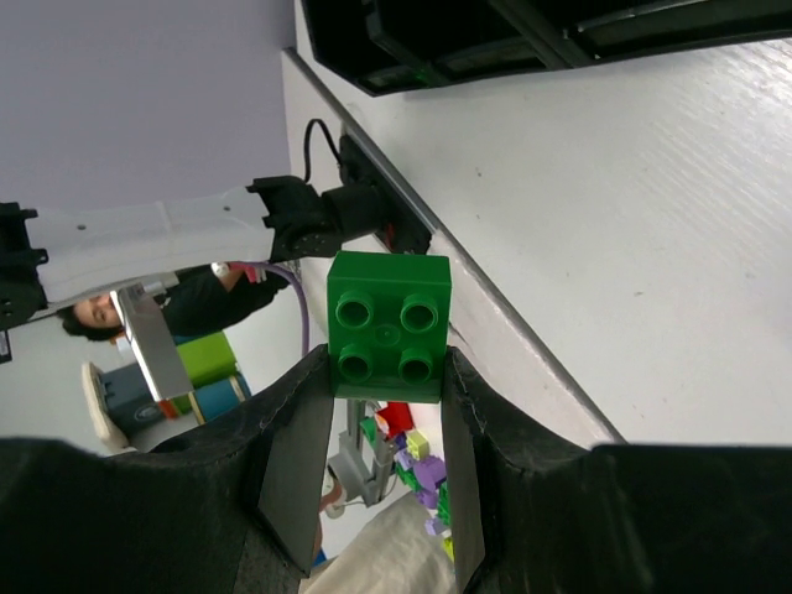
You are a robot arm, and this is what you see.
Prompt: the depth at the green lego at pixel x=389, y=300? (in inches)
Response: around 5.1 in

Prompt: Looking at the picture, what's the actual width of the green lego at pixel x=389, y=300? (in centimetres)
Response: around 3.2 cm

